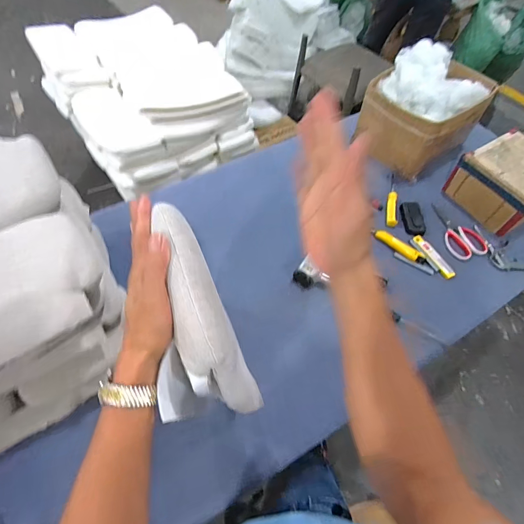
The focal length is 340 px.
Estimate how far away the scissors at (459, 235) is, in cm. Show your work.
Edge pixels: (434, 212), (490, 244)
Actual size parallel to the image plane ≈ 17.4 cm
Size in the image = √((490 − 434)² + (244 − 212)²) = 64 px
Depth = focal length × actual size ÷ size in the image = 340 × 17.4 ÷ 64 = 92.4 cm
